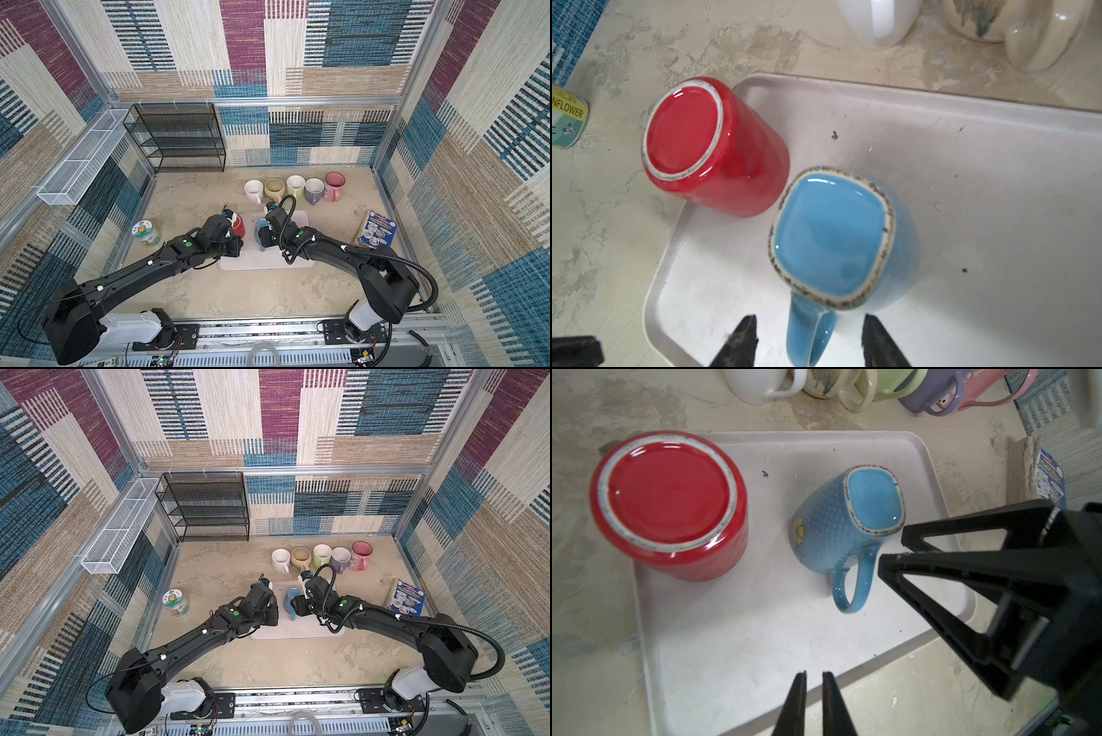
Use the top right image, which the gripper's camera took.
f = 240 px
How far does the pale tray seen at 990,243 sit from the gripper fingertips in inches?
5.7 inches

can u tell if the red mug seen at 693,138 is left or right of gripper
left

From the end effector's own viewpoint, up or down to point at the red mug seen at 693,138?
up

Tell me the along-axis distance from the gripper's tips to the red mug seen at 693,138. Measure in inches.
4.0 inches

